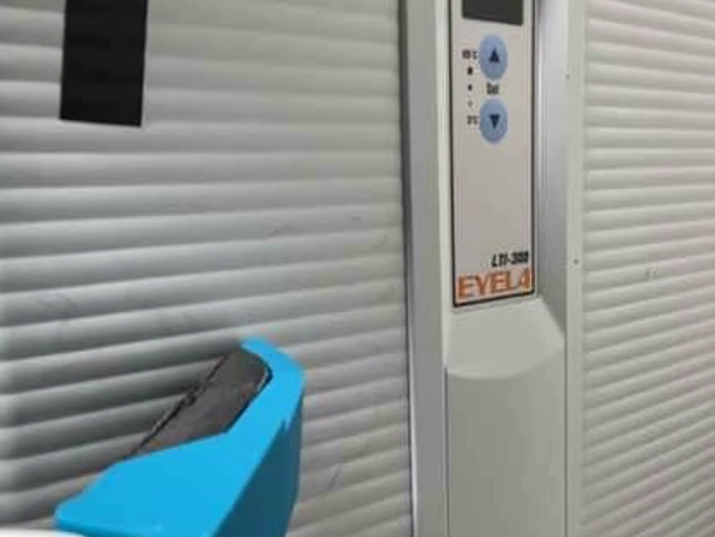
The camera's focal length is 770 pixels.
Operator: So how far away from us is the spot at pixel 710,350 in this picture? (in centimeters) Roughly is fine. Format: JSON
Robot: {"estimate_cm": 29}
Operator: How far away does the spot at pixel 402,54 sit from the point where this was shot? (in centimeters) Roughly is fine. Format: JSON
Robot: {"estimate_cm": 20}
Operator: depth check: the spot at pixel 636,129 vs the spot at pixel 295,179, which is farther
Format: JSON
Robot: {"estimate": "spot at pixel 636,129"}
Operator: Estimate the distance from the camera to the spot at pixel 515,54. (in centimeters) Roughly is fine. Format: JSON
Robot: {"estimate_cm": 23}
